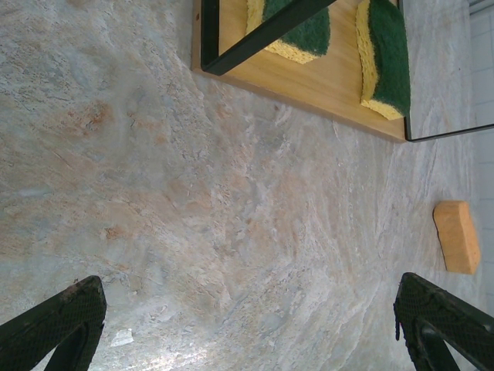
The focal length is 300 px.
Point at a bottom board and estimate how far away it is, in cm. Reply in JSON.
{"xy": [324, 81], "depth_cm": 26.7}
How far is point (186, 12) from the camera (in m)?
0.196
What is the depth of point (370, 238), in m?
0.319
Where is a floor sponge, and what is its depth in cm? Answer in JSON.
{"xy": [455, 236], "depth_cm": 42.6}
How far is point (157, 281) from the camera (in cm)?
17.2
